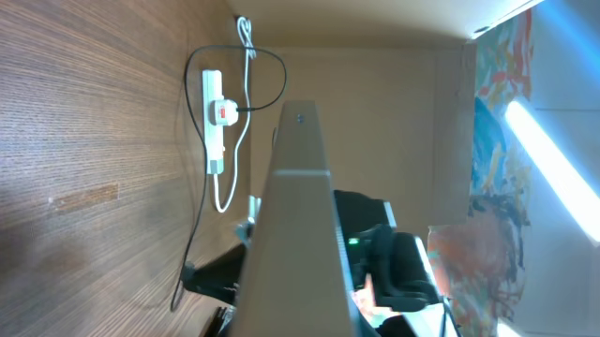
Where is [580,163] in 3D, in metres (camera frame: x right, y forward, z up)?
(2.139, 2.293, 0.046)

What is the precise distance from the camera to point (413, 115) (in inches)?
40.22

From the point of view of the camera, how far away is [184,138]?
1.624 feet

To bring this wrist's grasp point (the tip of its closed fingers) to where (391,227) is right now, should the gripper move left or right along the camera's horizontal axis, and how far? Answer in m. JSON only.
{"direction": "right", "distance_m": 0.088}

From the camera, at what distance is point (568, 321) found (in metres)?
2.335

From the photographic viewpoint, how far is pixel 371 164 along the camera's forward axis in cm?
103.8

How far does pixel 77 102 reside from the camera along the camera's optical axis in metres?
0.265

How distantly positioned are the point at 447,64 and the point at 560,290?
2380mm

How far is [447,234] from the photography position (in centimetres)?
230.7

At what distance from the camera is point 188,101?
0.509m

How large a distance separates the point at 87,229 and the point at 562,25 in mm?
3158

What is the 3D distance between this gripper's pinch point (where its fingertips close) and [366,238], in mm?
203

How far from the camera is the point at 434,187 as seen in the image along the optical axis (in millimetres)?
1056

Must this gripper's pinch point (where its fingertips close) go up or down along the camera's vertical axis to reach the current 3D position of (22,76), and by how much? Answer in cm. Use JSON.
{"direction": "up", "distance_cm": 10.0}

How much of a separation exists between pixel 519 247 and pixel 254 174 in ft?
7.494

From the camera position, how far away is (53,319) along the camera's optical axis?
0.803 feet

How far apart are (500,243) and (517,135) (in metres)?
0.836

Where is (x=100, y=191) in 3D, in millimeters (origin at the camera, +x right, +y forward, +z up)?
(-197, 297, -22)

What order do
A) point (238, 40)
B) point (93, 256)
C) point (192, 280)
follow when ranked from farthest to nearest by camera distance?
1. point (238, 40)
2. point (192, 280)
3. point (93, 256)

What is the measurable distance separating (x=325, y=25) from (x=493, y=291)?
2.433 meters

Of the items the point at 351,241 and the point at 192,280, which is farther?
the point at 192,280

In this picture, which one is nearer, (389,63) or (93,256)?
(93,256)

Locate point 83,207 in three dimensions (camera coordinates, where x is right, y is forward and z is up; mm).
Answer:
(-198, 275, -35)

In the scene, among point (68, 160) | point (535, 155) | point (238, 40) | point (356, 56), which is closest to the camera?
point (68, 160)

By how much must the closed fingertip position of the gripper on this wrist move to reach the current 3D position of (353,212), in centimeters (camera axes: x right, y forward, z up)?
(5.3, 20.3, -0.9)

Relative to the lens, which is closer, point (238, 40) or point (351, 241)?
point (351, 241)

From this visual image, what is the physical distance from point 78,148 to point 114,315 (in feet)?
0.607
